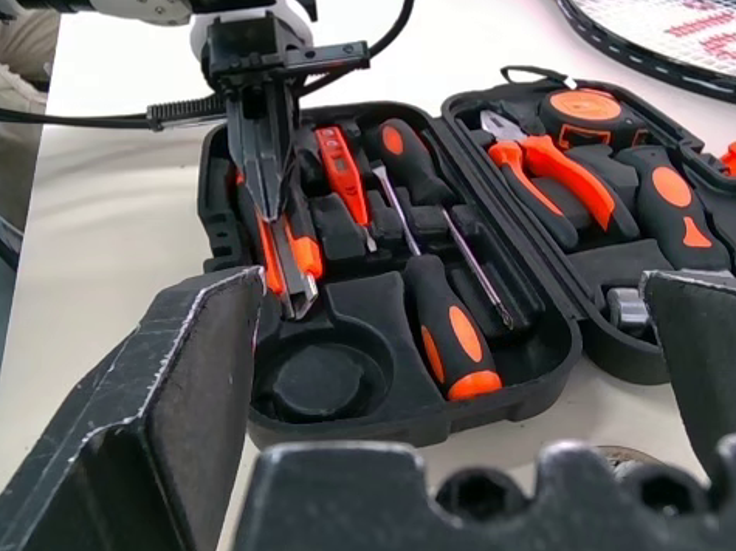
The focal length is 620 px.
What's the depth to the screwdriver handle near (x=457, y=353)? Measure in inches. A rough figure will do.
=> 10 inches
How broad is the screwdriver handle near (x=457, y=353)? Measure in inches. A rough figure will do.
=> 1 inch
